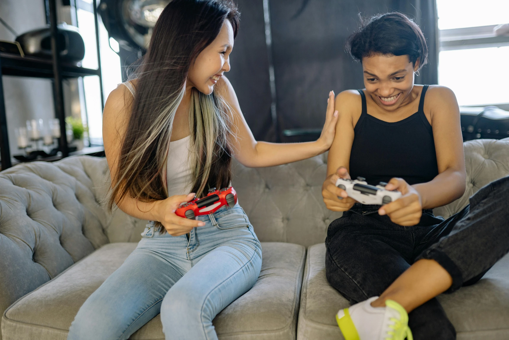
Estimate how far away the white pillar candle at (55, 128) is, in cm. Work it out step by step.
Endpoints: (53, 118), (56, 138)
Physical size ≈ 12.3 cm
Size in the image = √((56 − 53)² + (138 − 118)²) = 20 px
Focal length ≈ 370 px
Distance from the camera = focal length × physical size ÷ size in the image = 370 × 12.3 ÷ 20 = 227.6 cm
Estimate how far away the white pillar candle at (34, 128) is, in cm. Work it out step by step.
Endpoints: (35, 119), (35, 139)
Physical size ≈ 12.1 cm
Size in the image = 139 − 119 = 20 px
Distance from the camera = focal length × physical size ÷ size in the image = 370 × 12.1 ÷ 20 = 223.8 cm
